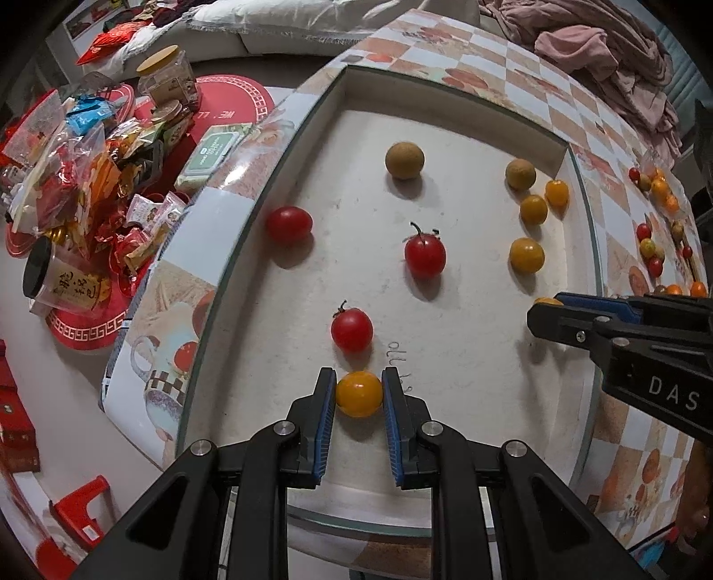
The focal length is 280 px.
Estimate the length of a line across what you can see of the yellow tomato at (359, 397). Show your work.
Real span: about 2.2 cm
Edge pixels: (359, 370), (359, 418)
Span in pixels = 418 - 370 = 48 px
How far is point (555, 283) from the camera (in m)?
0.159
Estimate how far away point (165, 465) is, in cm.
11.8
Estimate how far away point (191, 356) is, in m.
0.138
